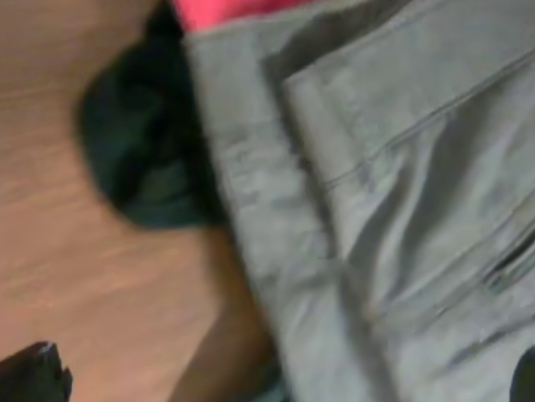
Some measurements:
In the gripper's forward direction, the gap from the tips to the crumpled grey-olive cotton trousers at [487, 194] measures 9.3 centimetres.
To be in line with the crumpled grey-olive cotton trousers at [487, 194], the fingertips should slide 7.4 centimetres right.
